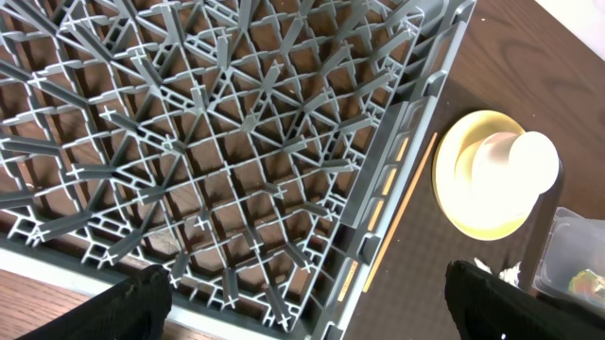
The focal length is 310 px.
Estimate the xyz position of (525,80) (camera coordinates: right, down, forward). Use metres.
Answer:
(0.354, -0.144, 0.488)

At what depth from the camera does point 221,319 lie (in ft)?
1.093

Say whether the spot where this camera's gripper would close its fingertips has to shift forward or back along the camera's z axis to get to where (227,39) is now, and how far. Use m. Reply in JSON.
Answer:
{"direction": "forward", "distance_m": 0.199}

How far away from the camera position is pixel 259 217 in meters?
0.366

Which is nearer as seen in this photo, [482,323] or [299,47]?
[482,323]

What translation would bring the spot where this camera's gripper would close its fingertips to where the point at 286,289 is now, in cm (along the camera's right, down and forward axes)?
(-2.0, 10.8, 26.9)

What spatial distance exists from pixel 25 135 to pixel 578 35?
798 millimetres

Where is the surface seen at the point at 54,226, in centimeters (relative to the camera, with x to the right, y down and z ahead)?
(-23.0, 5.1, 27.9)

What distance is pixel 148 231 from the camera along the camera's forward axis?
32.6cm

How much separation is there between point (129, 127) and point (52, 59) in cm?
11.4

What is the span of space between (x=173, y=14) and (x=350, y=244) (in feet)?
0.942

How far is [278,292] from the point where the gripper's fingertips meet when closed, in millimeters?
270

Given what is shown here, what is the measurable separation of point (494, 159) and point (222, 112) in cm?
33.7

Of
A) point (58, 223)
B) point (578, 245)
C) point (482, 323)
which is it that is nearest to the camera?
point (482, 323)

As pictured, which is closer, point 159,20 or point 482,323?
point 482,323

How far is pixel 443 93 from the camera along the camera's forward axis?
0.441 metres

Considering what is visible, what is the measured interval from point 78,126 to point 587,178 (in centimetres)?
74.9

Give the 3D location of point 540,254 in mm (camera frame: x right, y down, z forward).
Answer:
(372, 133, 479)

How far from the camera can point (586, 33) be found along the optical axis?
0.505 metres

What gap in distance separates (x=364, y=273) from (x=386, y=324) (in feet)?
0.533

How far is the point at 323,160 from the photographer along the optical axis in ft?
1.257

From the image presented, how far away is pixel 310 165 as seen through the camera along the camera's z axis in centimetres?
38.2

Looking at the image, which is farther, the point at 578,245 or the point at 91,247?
the point at 578,245

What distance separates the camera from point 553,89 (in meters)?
0.504

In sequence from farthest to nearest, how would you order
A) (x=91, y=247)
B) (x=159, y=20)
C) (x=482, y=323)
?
(x=159, y=20) → (x=91, y=247) → (x=482, y=323)

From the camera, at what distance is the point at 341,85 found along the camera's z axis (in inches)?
15.65

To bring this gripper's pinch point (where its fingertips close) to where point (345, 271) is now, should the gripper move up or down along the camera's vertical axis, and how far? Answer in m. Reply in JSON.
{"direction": "down", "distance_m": 0.071}
